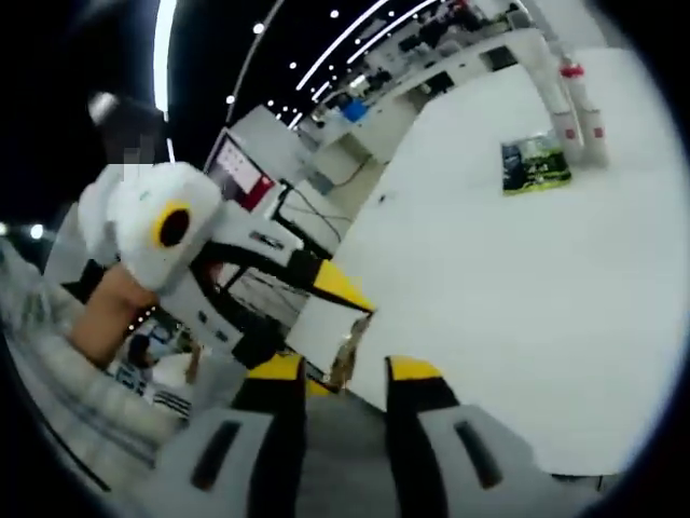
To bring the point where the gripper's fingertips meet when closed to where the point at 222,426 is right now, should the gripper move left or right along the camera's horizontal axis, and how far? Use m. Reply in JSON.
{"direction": "left", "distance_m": 0.049}

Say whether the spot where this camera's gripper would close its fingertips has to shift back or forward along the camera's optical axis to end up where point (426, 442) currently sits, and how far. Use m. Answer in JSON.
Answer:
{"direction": "back", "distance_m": 0.082}

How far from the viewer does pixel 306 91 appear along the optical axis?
4.229 m

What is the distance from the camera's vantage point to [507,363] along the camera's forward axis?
0.143 m

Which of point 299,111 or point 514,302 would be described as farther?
point 299,111

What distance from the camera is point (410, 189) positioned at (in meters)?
0.473

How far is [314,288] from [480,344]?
0.164 meters

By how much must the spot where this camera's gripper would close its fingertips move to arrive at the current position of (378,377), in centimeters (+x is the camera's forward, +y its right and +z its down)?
(10.8, 2.8, 8.4)

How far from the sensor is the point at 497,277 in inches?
8.00

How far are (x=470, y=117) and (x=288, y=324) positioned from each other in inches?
69.45

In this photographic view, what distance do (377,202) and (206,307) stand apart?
1.623 feet

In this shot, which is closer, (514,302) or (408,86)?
(514,302)

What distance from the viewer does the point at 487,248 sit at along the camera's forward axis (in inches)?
9.25

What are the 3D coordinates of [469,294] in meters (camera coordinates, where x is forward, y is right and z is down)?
(0.220, 0.136, 0.040)

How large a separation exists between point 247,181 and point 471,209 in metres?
0.540

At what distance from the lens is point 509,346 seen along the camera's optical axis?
0.151 meters

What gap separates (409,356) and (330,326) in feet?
0.565

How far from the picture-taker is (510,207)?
0.238 metres

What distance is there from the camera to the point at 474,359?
16.9cm

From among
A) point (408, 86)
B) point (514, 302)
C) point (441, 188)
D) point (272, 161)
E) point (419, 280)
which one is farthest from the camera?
point (272, 161)

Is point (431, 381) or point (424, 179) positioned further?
point (424, 179)

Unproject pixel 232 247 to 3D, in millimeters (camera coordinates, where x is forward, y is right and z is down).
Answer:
(137, -75, -6)

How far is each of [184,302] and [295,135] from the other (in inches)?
192.18

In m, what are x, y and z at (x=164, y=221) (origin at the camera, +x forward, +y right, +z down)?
(0.082, -0.087, -0.017)

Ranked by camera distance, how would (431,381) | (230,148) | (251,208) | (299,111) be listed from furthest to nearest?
1. (299,111)
2. (251,208)
3. (230,148)
4. (431,381)

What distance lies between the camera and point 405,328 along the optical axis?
0.846 feet

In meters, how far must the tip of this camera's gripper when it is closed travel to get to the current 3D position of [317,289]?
0.048
